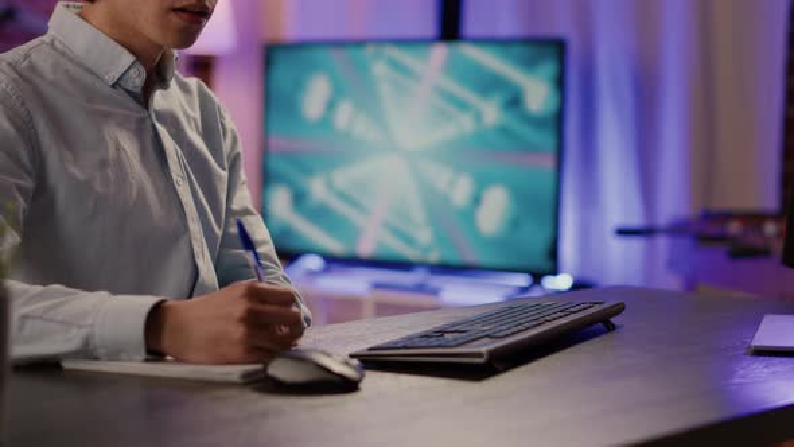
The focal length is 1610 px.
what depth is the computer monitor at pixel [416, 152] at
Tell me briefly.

The estimated depth of the computer monitor at pixel [416, 152] from the camera is 4.58 metres.

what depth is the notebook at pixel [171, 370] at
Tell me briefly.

The estimated depth of the notebook at pixel [171, 370] from the camera is 1.74 metres.

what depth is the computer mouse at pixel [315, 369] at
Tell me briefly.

The estimated depth of the computer mouse at pixel [315, 369] from the camera is 1.69 metres.

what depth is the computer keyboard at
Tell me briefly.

The estimated depth of the computer keyboard from the camera is 1.87 metres.

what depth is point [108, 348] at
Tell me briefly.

The estimated depth of point [108, 348] from the camera is 1.78 metres.

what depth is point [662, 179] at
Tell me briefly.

The estimated depth of point [662, 179] from the camera is 4.70 metres.

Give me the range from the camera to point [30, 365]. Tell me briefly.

The camera sees point [30, 365] at a depth of 1.79 metres.

